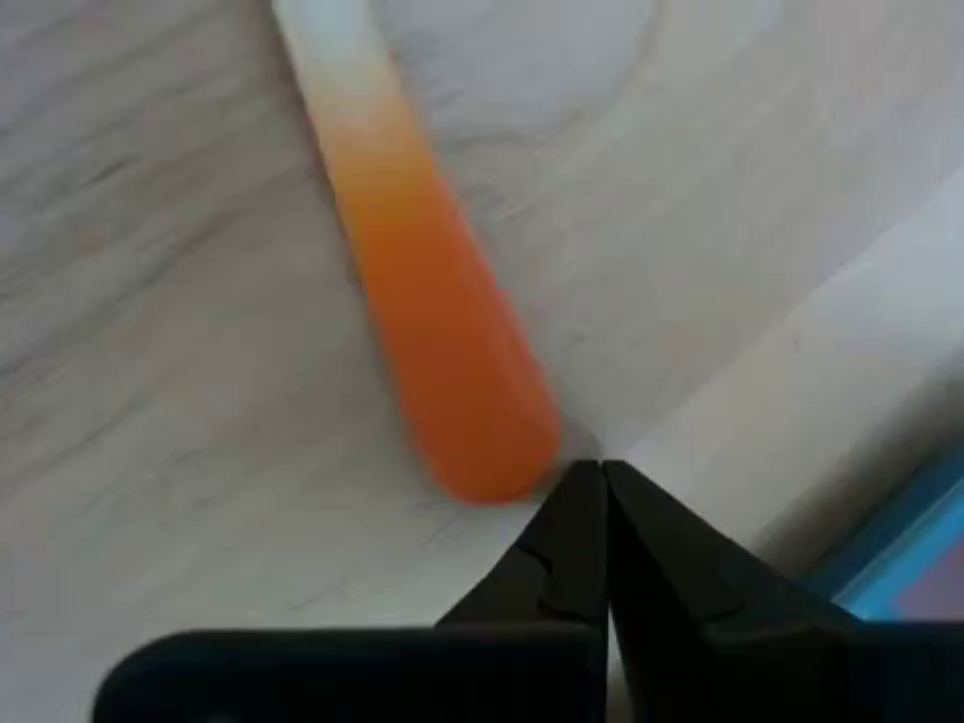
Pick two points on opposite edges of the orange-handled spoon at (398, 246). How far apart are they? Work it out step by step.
Physical span ≈ 1.3 cm
Edge pixels: (357, 265), (460, 219)
Span in the image = √((460 - 357)² + (265 - 219)²) = 113 px
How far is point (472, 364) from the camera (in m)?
0.09
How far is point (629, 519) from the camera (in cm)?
8.2
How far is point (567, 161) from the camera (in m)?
0.08
